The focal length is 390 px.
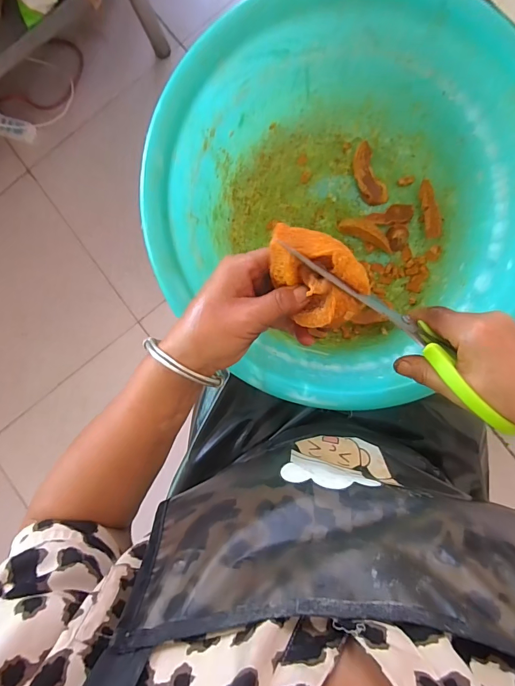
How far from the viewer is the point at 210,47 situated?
1.258 feet

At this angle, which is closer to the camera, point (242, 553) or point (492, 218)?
point (242, 553)

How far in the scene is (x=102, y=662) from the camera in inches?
7.78

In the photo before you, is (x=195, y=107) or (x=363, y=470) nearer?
(x=363, y=470)

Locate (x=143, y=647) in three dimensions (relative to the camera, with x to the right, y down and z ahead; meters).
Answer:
(-0.059, 0.159, 0.202)

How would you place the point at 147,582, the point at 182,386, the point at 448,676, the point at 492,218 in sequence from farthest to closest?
the point at 492,218 → the point at 182,386 → the point at 147,582 → the point at 448,676

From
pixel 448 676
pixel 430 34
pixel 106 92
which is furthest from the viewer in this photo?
pixel 106 92

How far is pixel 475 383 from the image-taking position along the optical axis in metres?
0.284

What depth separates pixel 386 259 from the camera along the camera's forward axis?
549 mm

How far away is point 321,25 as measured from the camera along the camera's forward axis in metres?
0.410

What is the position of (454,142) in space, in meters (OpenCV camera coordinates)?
(0.247, -0.250, 0.476)

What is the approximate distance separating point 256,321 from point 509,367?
0.609 feet

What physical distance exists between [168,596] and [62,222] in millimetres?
1323

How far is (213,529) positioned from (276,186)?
0.458m

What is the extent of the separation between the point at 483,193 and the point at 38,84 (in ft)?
4.581

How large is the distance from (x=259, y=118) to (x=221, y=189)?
0.097 m

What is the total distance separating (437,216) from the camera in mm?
517

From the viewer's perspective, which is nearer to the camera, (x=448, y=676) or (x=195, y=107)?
(x=448, y=676)

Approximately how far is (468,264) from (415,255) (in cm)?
8.1

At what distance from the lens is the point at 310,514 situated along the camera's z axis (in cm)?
26.8

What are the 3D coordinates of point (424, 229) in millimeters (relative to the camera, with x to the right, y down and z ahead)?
(235, -159, 535)

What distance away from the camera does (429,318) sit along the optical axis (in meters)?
0.320

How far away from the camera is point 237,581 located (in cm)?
22.6
